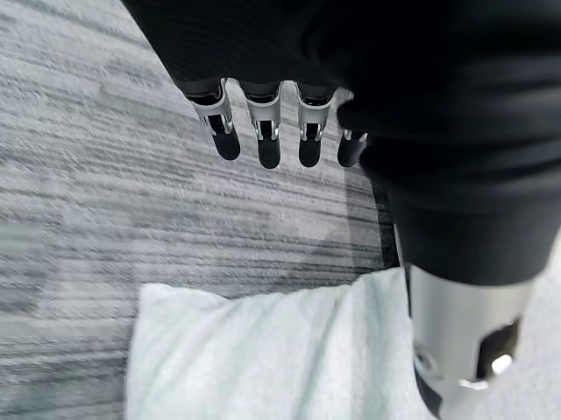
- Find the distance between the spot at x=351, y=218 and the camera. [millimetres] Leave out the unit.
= 509
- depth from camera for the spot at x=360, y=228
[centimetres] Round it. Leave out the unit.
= 51
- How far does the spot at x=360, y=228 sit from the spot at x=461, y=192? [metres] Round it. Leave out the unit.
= 0.48
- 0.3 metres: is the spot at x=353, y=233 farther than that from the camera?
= Yes
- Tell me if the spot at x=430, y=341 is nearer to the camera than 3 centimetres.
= No
